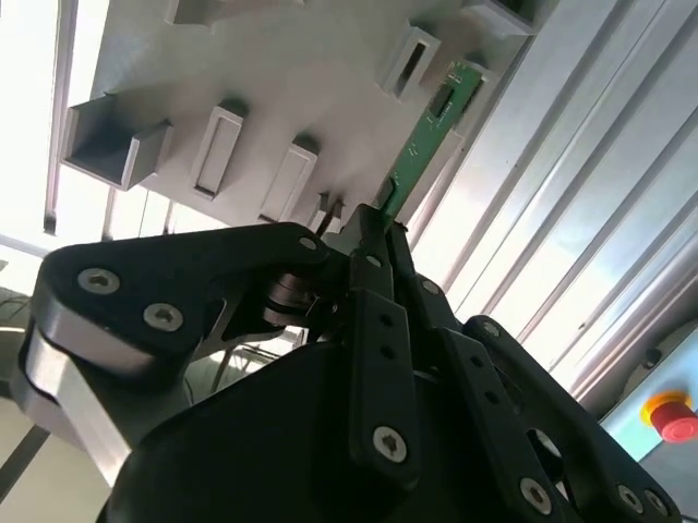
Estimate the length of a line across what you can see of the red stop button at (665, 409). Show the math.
True size ≈ 3.5 cm
Edges: (660, 392), (677, 441)
Size in pixels = √((677 − 660)² + (441 − 392)²) = 52 px
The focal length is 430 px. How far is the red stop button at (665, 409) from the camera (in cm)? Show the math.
Distance = focal length × true size / size in pixels = 430 × 3.5 / 52 = 28.9 cm
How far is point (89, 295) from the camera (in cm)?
7.1
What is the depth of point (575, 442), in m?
0.09
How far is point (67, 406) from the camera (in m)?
0.07
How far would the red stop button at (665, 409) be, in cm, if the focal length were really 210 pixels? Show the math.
Distance = focal length × true size / size in pixels = 210 × 3.5 / 52 = 14.1 cm
